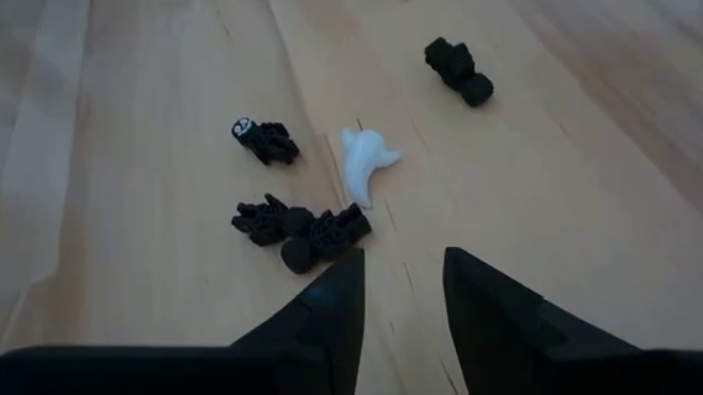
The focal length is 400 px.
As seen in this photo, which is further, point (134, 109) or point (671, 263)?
point (134, 109)

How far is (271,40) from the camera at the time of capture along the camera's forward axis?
0.245 metres

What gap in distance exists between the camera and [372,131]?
0.175 metres

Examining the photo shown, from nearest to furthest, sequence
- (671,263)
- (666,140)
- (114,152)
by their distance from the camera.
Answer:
1. (671,263)
2. (666,140)
3. (114,152)

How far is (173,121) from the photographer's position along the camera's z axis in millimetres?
237

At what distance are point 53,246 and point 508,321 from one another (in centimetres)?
23.0

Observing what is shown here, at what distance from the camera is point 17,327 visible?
0.605 ft

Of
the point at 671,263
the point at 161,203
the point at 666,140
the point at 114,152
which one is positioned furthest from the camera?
the point at 114,152

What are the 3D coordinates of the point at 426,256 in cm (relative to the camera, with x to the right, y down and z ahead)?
(2.8, 2.2, 15.0)

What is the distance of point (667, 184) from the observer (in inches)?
5.50

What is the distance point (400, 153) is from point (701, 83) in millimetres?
127

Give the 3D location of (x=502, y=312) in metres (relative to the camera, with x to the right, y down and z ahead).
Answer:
(0.026, 0.020, 0.068)

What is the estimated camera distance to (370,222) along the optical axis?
0.165 meters

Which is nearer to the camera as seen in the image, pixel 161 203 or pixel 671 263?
pixel 671 263

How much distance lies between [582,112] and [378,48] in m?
0.107

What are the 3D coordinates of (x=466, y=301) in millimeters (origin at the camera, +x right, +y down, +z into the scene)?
(25, 22, 85)

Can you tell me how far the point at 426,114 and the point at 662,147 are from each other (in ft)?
0.313

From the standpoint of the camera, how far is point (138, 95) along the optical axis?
25.7 cm

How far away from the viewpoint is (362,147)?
0.172 m

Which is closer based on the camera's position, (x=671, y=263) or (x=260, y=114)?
(x=671, y=263)

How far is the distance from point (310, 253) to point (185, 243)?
2.70 inches

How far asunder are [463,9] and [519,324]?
19.3 cm

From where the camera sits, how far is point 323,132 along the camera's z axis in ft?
0.666
